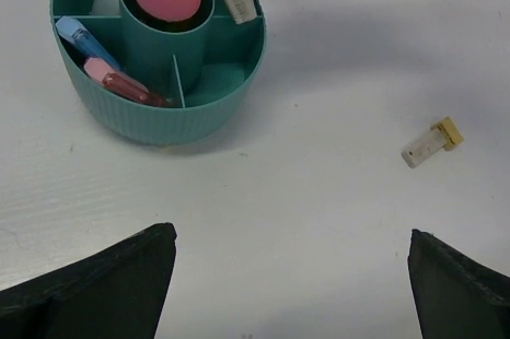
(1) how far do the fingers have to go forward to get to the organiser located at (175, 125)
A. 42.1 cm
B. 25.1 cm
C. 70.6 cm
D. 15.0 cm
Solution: D. 15.0 cm
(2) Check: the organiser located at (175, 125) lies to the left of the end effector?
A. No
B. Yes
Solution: B. Yes
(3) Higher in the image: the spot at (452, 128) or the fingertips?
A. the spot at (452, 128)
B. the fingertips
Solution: A. the spot at (452, 128)
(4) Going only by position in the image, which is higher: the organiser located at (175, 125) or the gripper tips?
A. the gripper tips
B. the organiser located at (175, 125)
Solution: B. the organiser located at (175, 125)
